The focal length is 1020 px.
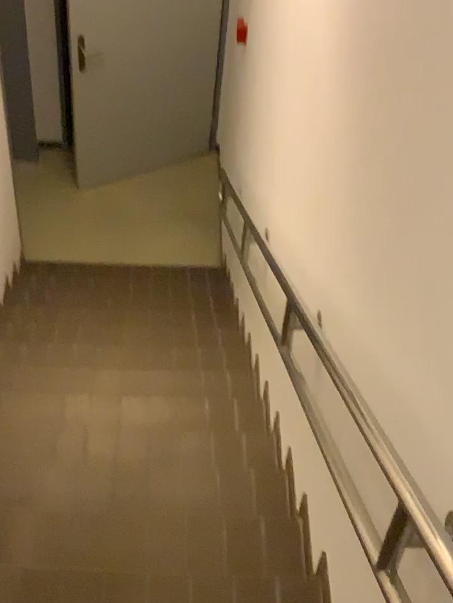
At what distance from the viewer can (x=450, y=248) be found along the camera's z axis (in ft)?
5.20

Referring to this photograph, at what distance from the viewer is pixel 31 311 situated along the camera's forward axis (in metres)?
4.76

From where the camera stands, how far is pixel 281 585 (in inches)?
99.9

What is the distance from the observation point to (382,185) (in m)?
2.06

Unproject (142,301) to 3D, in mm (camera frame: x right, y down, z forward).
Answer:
(-411, 1, 4988)

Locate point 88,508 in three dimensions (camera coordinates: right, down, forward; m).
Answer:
(-0.39, 0.59, 2.87)

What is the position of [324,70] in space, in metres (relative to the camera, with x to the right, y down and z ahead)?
(0.26, -0.61, 2.85)

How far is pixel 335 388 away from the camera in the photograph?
240cm

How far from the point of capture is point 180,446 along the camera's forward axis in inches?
132

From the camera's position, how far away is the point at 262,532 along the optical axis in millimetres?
2800

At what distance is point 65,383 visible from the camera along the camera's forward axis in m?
3.85

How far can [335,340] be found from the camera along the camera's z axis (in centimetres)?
252
